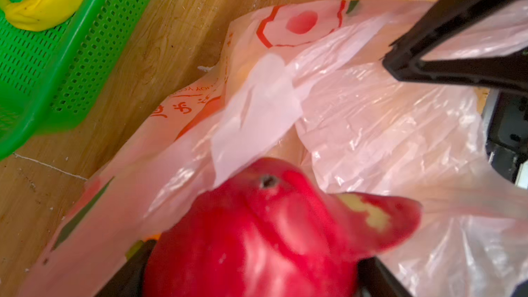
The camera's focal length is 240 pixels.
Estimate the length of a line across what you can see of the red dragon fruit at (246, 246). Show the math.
Actual size ≈ 8.2 cm
Endpoints: (155, 246), (394, 246)
Size in pixels = 394 - 155 = 239 px
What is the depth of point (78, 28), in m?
0.19
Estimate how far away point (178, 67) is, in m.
0.28
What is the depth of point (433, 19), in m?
0.09
